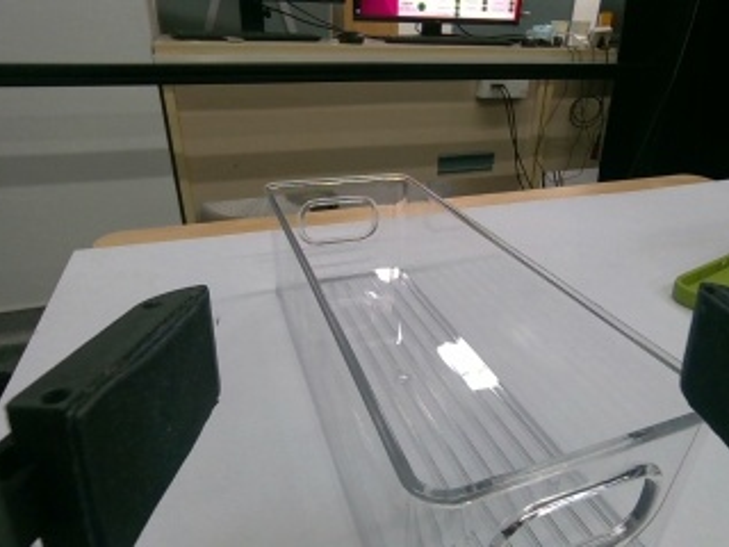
Query: Which sits in front relative to the camera, pixel [383, 425] or pixel [222, 174]? Reply in plain English.
Result: The nearer one is pixel [383, 425].
Query: Please report the distance between the lens and pixel [183, 413]. In inches, please. Reply in plain English.
Result: Its depth is about 3.2in.
Query: Which has the lower depth value, pixel [197, 51] or pixel [304, 297]? Reply in plain English.
Result: Pixel [304, 297] is the nearer one.
Query: Along the viewing direction, how far away is pixel [436, 87] in inches? Reply in plain English.
Result: I'd say 60.0in.
Query: Estimate the distance that separates pixel [304, 297] and pixel [197, 51]. In inches, please. Reply in plain English.
Result: Estimated: 49.8in.
Query: Find the distance between pixel [62, 23] and the camera. In inches, please. Reply in plain English.
Result: Roughly 46.5in.
Query: What's the as-the-crow-flies distance from pixel [436, 87] to pixel [183, 413] in inches? Reply in plain English.
Result: Roughly 62.4in.
